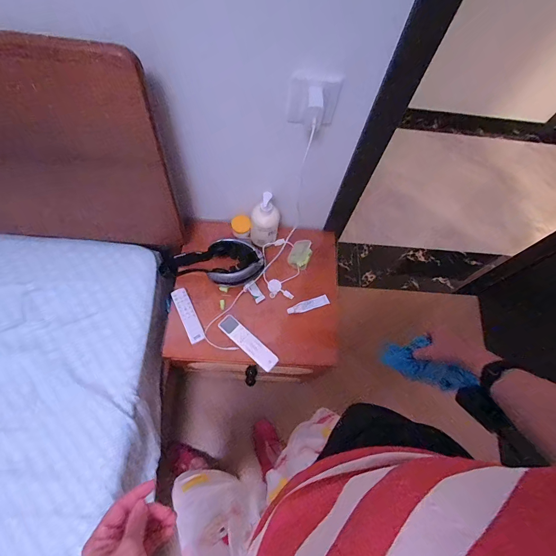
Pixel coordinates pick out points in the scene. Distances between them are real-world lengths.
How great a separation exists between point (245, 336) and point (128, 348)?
11.19 inches

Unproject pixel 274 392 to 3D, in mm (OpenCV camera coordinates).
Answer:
(-13, 420, 1169)

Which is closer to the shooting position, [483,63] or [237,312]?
[237,312]

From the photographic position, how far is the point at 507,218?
1380 mm

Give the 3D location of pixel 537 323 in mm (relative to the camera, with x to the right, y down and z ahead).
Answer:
(872, 154, 1072)

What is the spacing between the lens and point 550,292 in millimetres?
1005

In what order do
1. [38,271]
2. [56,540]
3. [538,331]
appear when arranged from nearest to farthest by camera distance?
[56,540] < [38,271] < [538,331]

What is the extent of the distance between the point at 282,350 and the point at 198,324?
223 millimetres

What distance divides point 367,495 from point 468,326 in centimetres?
114.5

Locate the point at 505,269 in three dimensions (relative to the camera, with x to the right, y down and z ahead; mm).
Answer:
(811, -29, 1137)

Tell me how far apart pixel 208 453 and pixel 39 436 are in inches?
21.74

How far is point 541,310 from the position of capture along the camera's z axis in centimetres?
104.9

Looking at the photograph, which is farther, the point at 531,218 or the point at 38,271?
the point at 531,218

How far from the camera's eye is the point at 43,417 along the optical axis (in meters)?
0.72

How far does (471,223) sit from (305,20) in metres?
1.17

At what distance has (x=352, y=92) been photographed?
2.023 feet

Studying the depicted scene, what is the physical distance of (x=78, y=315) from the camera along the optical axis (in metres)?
0.80

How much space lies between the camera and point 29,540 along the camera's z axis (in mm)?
643

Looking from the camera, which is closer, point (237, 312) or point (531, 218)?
point (237, 312)

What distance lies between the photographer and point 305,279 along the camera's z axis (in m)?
0.88

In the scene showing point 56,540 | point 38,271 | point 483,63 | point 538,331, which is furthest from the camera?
point 483,63

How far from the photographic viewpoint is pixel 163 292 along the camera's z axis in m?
0.84

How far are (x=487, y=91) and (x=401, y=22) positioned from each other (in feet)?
3.89
